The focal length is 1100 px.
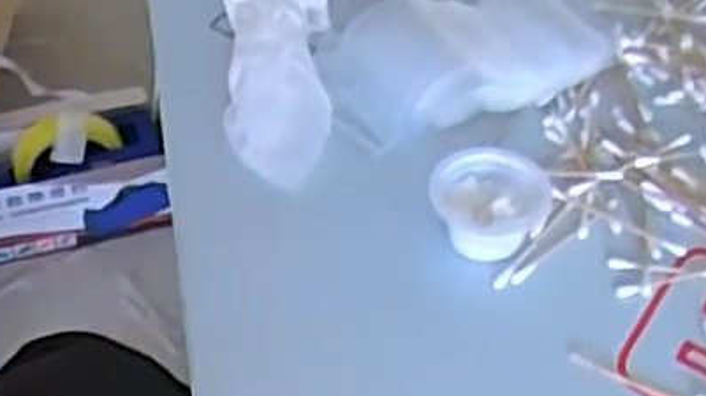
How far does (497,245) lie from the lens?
1.622ft

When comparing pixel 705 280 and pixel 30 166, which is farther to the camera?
pixel 30 166

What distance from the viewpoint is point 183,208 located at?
558mm

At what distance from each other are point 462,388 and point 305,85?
0.587 ft

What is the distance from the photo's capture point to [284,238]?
517mm

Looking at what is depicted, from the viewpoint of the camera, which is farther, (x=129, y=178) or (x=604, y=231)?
(x=129, y=178)

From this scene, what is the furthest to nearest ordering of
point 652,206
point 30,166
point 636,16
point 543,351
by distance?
point 30,166 > point 636,16 > point 652,206 > point 543,351

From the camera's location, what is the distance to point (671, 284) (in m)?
0.490

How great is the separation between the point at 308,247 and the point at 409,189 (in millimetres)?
55

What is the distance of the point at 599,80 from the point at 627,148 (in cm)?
4.8

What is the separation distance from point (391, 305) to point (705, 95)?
205 millimetres

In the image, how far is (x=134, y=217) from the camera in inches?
43.23

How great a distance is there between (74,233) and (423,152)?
2.049 ft

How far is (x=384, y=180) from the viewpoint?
0.531 meters

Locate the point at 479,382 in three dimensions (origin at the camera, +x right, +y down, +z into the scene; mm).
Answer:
(53, 77, 462)

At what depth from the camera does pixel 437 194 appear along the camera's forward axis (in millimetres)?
498

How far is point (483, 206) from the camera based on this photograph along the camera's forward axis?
498 mm

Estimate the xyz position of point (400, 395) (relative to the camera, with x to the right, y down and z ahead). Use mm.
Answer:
(20, 82, 461)

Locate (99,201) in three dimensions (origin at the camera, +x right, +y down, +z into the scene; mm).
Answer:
(-241, 3, 1063)

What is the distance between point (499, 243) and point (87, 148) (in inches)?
25.42

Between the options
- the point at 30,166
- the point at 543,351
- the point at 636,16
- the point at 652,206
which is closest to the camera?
the point at 543,351

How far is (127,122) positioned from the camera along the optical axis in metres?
1.070
